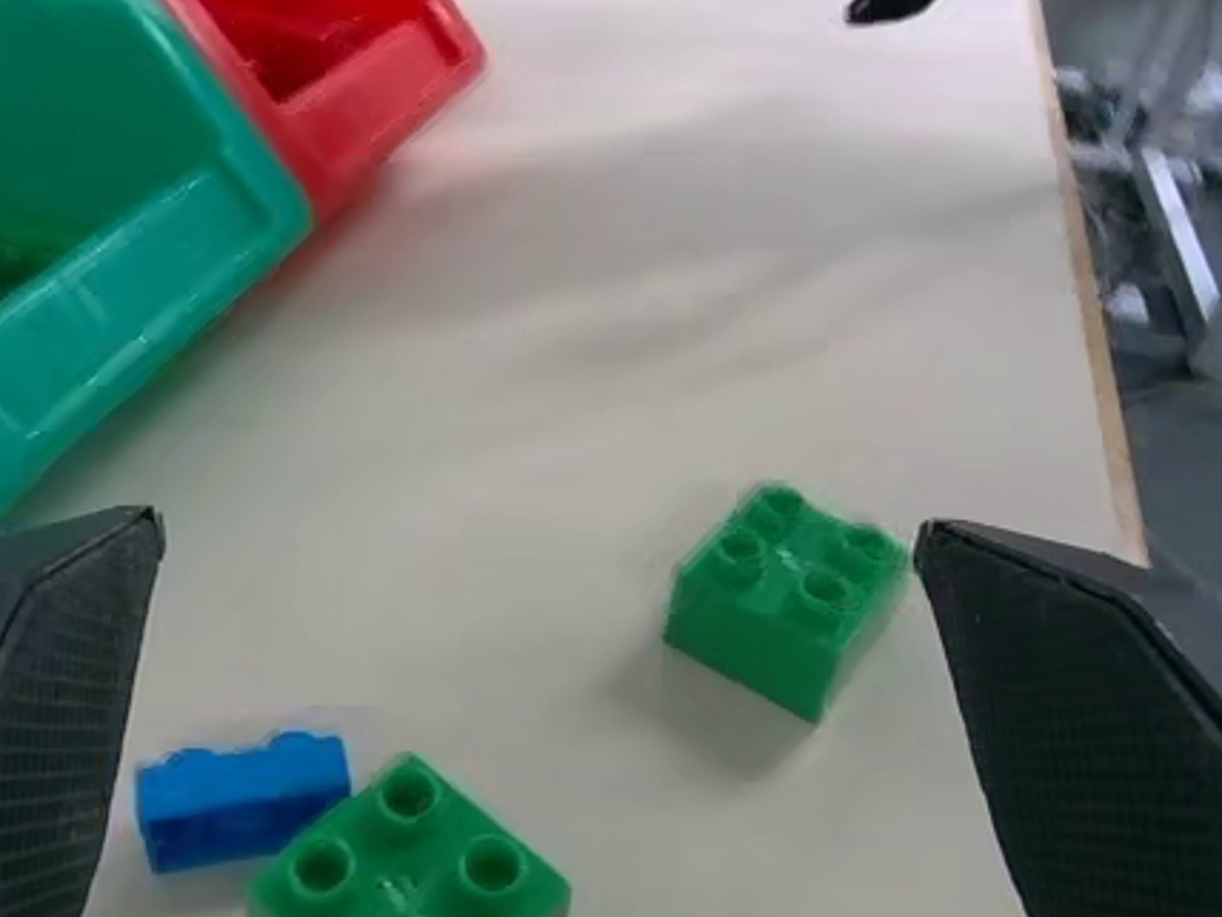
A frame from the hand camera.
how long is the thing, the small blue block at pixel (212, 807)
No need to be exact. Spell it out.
Three centimetres
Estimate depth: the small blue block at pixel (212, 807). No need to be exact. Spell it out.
Seventeen centimetres
